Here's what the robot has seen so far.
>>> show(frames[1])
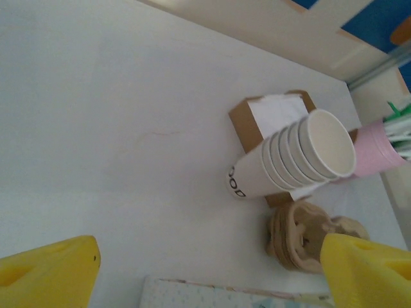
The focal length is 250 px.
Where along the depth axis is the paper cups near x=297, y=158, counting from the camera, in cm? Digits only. 30.4
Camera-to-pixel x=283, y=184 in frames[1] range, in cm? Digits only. 34.0
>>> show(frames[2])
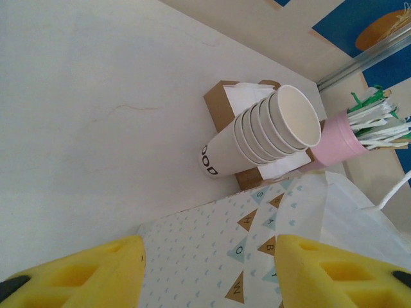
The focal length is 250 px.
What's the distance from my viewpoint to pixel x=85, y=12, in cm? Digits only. 41.5
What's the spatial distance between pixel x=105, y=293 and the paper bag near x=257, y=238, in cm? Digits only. 9.8
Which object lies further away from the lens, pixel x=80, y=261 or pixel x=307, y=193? pixel x=307, y=193
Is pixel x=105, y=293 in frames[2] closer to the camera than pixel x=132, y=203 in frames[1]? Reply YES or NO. YES
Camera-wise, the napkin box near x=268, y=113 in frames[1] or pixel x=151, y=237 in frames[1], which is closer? pixel x=151, y=237 in frames[1]
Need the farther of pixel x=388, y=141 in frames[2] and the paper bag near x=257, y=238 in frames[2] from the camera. pixel x=388, y=141 in frames[2]
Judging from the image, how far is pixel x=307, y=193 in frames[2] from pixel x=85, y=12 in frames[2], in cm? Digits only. 45.4
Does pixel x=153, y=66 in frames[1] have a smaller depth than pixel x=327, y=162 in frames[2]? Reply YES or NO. YES
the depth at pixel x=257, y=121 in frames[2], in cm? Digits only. 32.6
